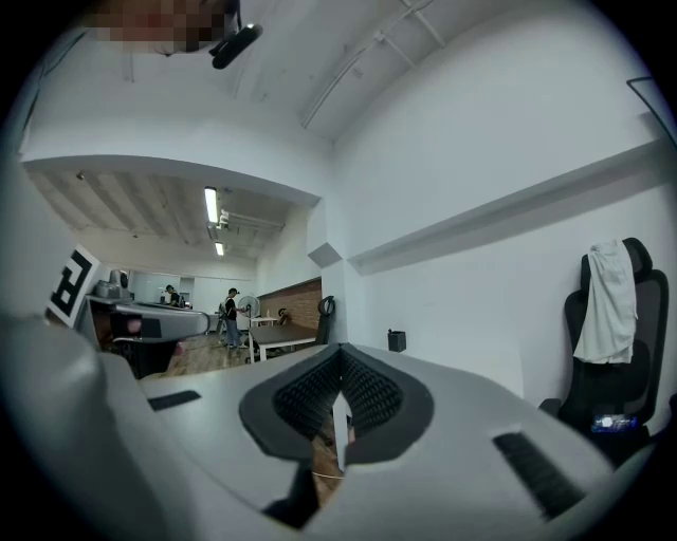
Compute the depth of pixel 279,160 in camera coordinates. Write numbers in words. one hundred thirty-five centimetres
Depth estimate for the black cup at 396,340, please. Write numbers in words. ninety-four centimetres
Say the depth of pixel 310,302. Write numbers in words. two hundred thirty-one centimetres
